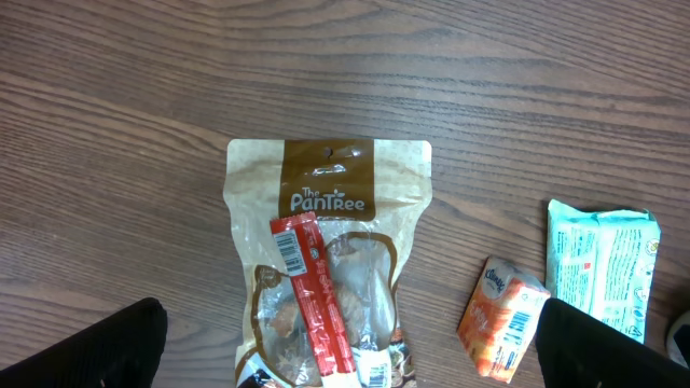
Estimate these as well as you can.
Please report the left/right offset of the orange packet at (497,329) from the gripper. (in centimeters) Right by 10.6 cm
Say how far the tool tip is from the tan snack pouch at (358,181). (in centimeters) 17.1 cm
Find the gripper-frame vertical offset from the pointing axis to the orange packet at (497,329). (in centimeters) Down by 12.0 cm
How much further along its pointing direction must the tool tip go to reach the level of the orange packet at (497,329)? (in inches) 4.2 in
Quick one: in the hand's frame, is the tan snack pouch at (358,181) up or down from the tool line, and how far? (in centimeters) Down by 3.4 cm
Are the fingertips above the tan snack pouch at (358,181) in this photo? No
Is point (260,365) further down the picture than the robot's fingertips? Yes
